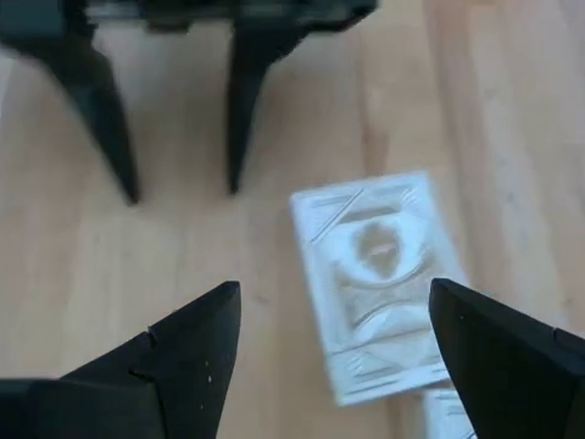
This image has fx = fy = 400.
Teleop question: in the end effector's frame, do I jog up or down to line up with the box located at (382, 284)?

down

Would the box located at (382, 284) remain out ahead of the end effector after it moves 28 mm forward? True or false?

true

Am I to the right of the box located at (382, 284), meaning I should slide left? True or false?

false

